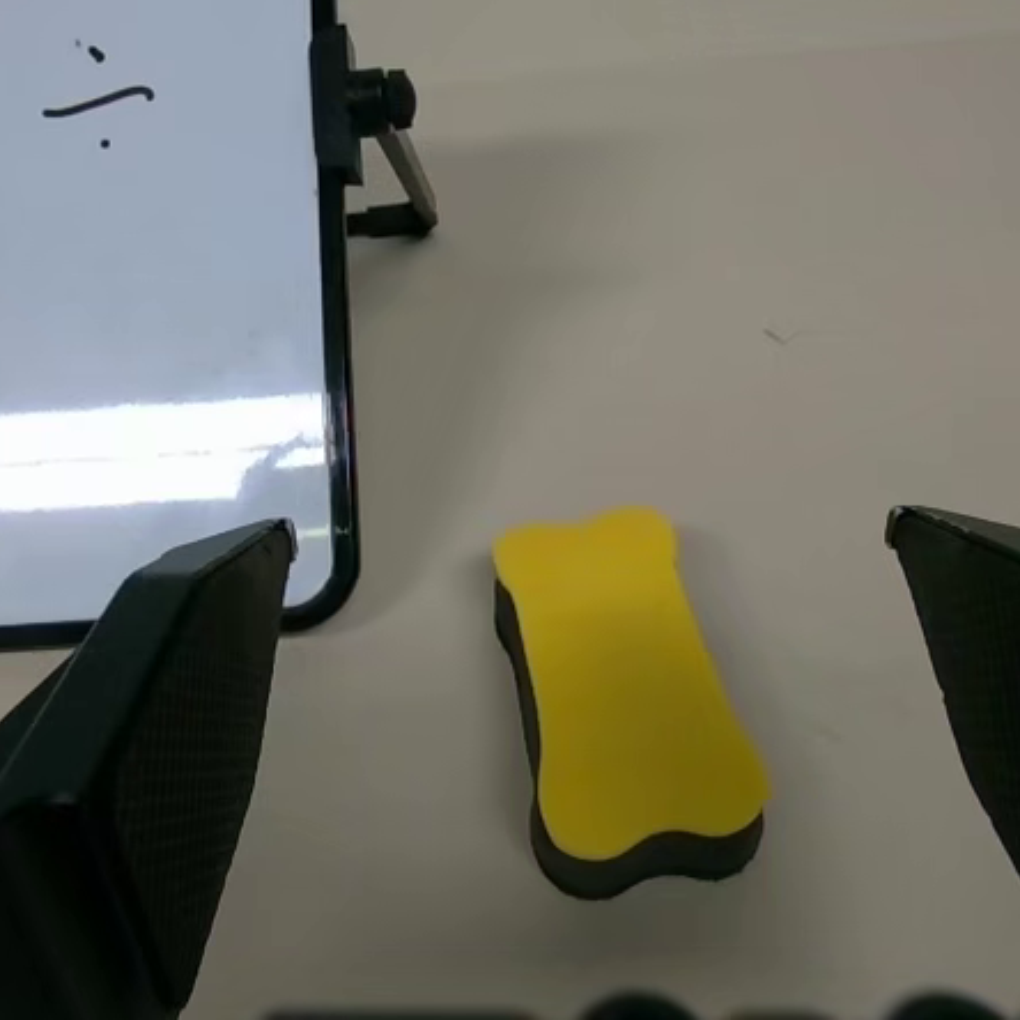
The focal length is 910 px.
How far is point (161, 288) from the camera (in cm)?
19.7
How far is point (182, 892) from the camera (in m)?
0.071
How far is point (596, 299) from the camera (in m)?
0.262
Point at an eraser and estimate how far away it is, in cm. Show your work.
Pixel: (626, 697)
Endpoints: (598, 515), (661, 877)
Size in pixels = √((661 - 598)² + (877 - 515)²) = 367 px
Physical size ≈ 6.7 cm
Depth = focal length × physical size / size in pixels = 910 × 6.7 / 367 = 16.6 cm
